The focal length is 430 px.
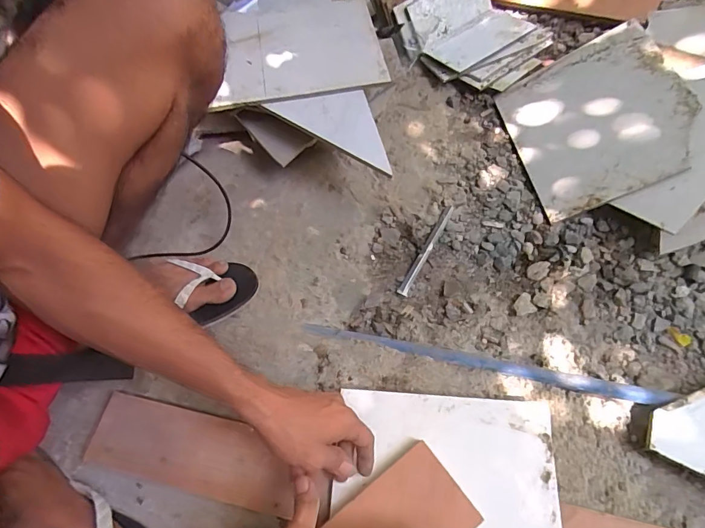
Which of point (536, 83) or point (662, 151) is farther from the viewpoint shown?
point (536, 83)

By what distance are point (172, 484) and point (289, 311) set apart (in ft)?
0.853

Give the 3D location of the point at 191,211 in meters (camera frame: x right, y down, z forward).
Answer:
(-0.271, -0.088, 0.721)

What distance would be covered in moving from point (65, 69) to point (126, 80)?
47 mm

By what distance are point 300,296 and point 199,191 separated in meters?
0.276

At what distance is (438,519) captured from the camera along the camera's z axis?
459 mm

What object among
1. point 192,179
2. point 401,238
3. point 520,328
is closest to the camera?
point 520,328

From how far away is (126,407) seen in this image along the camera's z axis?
554 mm

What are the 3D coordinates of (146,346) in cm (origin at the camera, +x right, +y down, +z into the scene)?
(-17.8, 7.1, 37.0)

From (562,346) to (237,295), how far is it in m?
0.471

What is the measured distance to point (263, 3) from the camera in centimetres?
80.5

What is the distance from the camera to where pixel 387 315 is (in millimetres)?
648

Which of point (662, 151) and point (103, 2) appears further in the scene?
point (662, 151)

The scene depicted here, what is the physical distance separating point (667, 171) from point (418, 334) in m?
0.439

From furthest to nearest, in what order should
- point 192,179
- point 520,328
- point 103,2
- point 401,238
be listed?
point 192,179 → point 401,238 → point 520,328 → point 103,2

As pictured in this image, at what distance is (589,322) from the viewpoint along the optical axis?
2.074ft

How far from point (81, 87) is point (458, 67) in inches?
25.73

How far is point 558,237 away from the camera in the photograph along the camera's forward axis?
69.0 centimetres

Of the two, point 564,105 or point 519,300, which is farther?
point 564,105

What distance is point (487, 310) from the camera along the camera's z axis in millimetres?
640

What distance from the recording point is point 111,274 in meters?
0.363

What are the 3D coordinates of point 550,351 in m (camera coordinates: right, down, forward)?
(0.280, 0.125, 0.606)

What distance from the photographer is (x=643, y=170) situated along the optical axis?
64.7 cm
